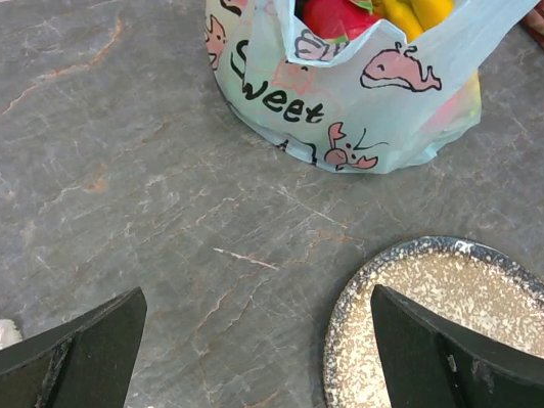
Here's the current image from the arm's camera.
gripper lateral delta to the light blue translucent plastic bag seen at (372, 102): right 0.093 meters
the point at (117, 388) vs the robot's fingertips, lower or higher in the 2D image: lower
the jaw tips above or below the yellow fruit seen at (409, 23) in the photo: below
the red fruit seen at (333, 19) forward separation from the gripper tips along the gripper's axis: 0.356 meters
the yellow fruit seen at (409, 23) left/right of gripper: right
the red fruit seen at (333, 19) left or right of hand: right
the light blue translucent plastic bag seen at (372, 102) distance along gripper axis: 0.217 meters
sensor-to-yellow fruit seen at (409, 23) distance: 0.458 meters
